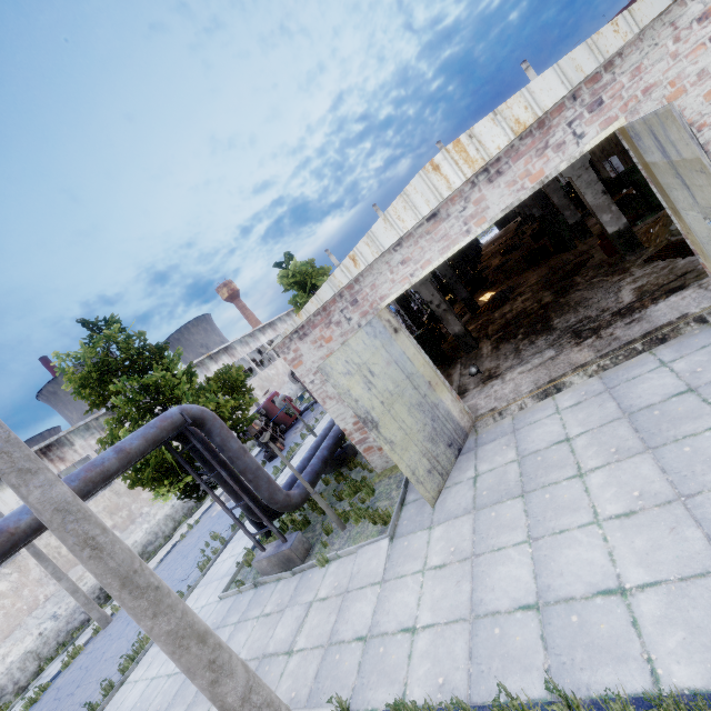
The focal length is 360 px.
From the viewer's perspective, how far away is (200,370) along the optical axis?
34438mm

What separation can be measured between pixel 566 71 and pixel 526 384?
649cm

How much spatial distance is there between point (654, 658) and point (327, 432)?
12.0m

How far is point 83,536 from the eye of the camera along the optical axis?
4.07 meters

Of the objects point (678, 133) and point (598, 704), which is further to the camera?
point (678, 133)

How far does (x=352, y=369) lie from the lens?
24.9 ft

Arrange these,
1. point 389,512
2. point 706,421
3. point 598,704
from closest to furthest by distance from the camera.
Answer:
point 598,704, point 706,421, point 389,512

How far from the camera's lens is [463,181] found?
7191 mm

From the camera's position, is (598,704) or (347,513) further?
(347,513)

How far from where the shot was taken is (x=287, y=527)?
39.6ft

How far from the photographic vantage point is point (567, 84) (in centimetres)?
616

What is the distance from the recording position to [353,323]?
9.41 metres

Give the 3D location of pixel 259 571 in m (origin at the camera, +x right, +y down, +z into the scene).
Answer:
(-2.76, 6.21, 10.22)

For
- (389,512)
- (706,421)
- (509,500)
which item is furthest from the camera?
(389,512)

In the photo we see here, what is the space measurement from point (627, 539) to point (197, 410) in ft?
30.4

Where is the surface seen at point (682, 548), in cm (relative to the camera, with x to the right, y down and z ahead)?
(370, 218, 402)

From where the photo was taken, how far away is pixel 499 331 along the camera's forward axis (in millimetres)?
14148

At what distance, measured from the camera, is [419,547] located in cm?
696

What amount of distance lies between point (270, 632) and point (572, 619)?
6547 millimetres

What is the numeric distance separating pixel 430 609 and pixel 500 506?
82.4 inches

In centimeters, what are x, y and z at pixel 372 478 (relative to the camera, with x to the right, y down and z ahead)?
(53, 379, 1097)

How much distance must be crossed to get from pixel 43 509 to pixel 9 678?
904 inches

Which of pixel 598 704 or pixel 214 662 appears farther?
pixel 214 662
